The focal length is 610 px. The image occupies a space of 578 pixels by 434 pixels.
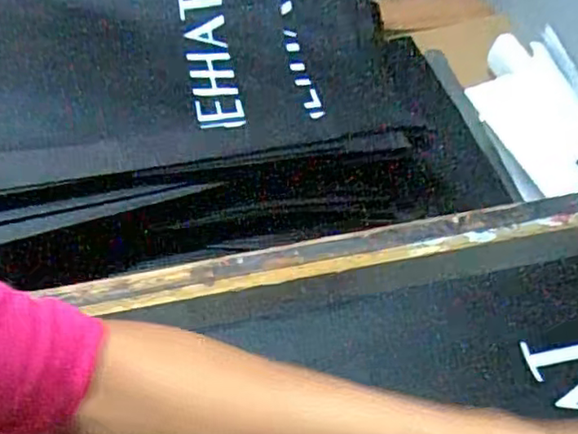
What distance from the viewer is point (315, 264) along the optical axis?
54.6 centimetres

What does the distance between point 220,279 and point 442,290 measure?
7.40 inches

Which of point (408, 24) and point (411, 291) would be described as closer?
point (411, 291)

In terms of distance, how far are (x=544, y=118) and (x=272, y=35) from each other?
1.439ft

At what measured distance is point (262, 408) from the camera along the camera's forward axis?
0.983 feet

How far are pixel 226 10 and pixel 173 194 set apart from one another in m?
0.285

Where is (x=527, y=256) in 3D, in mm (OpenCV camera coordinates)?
(200, 38, 563)

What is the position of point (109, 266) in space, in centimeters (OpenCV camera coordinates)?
(-18.2, 5.0, 60.1)

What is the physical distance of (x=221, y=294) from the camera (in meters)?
0.525

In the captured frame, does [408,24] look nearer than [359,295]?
No

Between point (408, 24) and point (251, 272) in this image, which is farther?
point (408, 24)

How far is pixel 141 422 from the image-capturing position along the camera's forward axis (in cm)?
30.3

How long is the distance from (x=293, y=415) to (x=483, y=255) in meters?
0.319

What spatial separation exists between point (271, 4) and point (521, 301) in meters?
0.456

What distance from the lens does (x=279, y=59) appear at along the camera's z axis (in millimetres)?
768

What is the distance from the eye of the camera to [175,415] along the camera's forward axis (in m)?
0.303

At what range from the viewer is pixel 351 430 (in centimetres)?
29.0

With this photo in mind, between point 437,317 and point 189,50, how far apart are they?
16.73 inches

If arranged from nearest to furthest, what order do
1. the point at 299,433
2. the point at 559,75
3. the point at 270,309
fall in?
the point at 299,433 → the point at 270,309 → the point at 559,75

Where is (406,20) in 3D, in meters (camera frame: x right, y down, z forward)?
(0.163, -0.278, 0.993)

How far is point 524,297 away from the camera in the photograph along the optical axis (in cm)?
53.5

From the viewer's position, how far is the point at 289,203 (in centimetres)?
61.8

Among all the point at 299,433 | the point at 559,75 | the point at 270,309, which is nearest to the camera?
the point at 299,433
